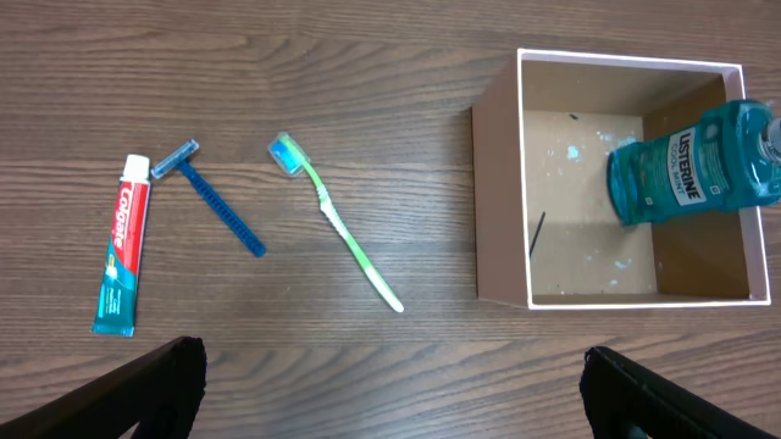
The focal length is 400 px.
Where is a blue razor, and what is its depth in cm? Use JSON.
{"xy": [175, 160], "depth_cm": 32.8}
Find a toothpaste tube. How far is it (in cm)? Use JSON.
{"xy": [115, 317], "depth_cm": 31.1}
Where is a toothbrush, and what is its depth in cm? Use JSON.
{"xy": [286, 151], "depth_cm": 34.5}
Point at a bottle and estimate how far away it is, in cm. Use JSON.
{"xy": [701, 170], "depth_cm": 29.1}
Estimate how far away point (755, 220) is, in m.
0.292
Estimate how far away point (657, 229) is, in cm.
38.4
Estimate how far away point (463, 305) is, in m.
0.359
